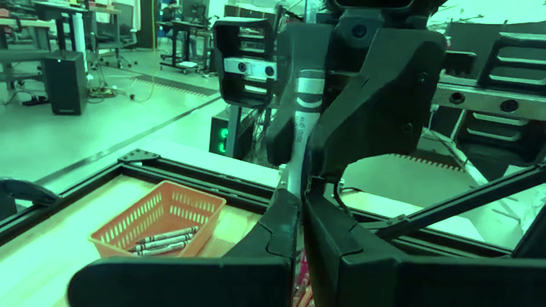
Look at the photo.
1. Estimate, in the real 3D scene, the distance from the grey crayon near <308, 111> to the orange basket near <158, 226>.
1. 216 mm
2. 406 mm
2.
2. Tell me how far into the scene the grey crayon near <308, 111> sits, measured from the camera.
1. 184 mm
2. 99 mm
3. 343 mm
2.
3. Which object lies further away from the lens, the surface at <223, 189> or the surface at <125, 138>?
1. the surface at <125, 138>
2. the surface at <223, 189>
1.
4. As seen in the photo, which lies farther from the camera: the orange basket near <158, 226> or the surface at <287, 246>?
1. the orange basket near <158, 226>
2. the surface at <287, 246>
1.
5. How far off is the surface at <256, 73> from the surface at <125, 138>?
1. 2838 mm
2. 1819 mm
1.
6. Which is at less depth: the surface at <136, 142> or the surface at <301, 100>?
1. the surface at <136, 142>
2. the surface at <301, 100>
2.
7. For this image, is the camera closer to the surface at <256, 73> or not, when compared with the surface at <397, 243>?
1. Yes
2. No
1.
